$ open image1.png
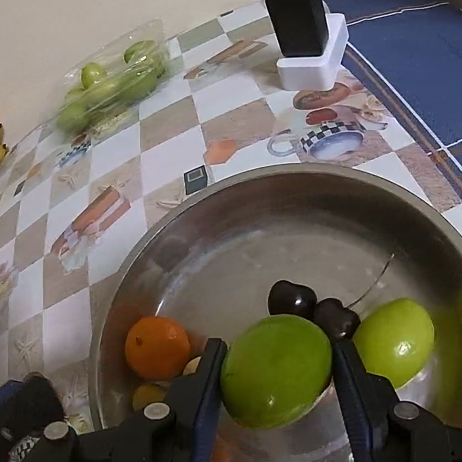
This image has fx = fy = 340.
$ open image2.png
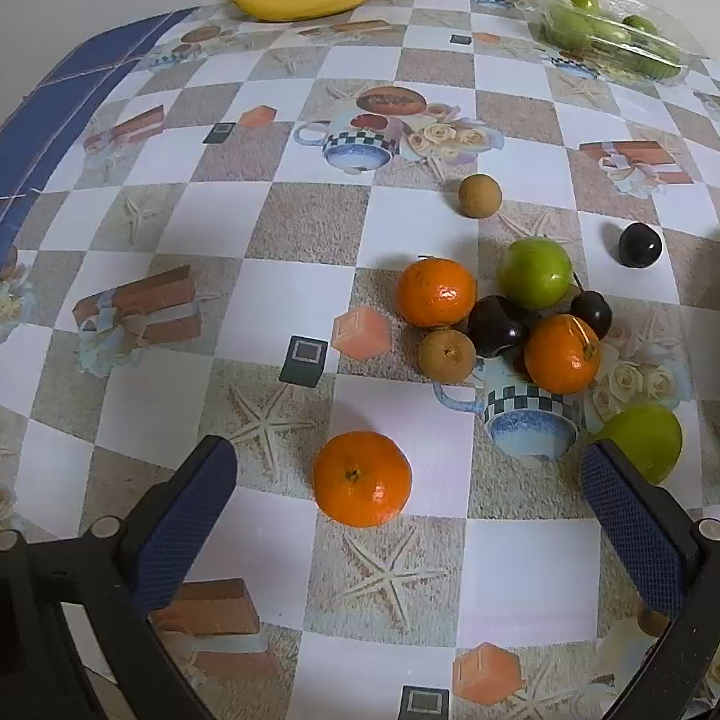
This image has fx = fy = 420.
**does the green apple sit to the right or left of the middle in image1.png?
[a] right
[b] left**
[b] left

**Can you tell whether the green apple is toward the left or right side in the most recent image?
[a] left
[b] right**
[b] right

